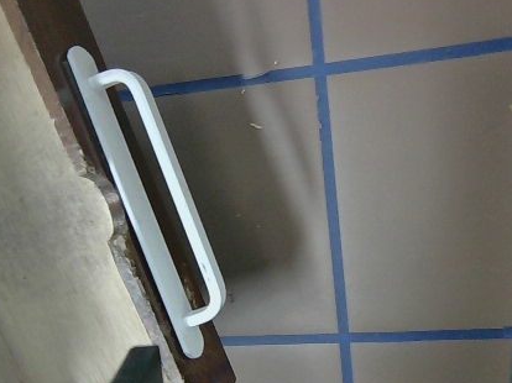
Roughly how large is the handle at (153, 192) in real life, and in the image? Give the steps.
Physical size: about 16.3 cm
Endpoints: (107, 71), (204, 322)
Size in the image = sqrt((204 - 107)^2 + (322 - 71)^2) = 269 px
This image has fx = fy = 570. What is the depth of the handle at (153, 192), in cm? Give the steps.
Distance from the camera = focal length * physical size / size in the image = 570 * 16.3 / 269 = 34.5 cm
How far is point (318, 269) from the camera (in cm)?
50.3
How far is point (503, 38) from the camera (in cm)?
44.0
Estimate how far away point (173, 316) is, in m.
0.353
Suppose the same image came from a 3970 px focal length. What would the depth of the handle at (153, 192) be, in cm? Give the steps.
Distance from the camera = focal length * physical size / size in the image = 3970 * 16.3 / 269 = 240.6 cm
